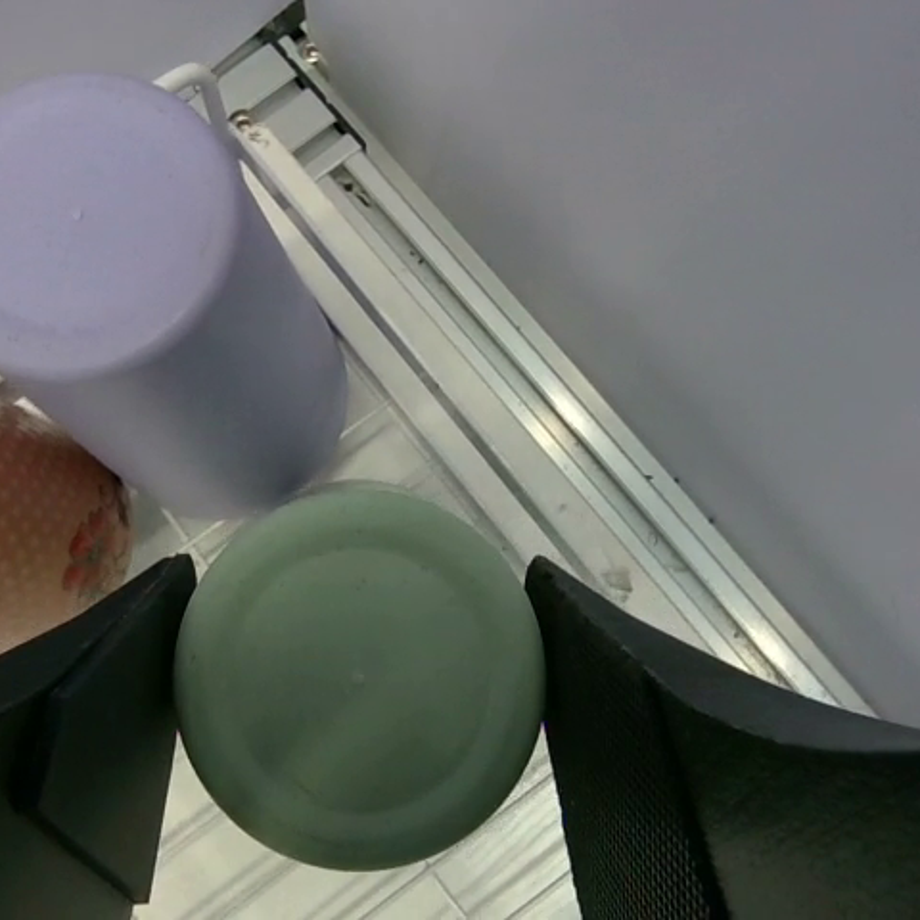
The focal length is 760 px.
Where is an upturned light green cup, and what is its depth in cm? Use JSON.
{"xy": [359, 671], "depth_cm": 11.4}
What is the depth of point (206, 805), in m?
0.284
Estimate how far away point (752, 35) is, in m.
0.166
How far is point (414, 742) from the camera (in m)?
0.114
